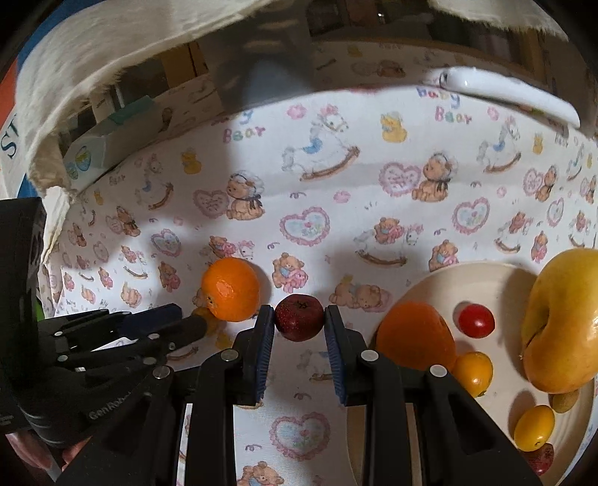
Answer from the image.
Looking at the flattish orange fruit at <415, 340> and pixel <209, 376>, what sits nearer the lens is pixel <209, 376>.
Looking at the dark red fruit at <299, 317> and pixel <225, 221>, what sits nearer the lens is the dark red fruit at <299, 317>.
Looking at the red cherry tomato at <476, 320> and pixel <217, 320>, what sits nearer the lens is the red cherry tomato at <476, 320>.
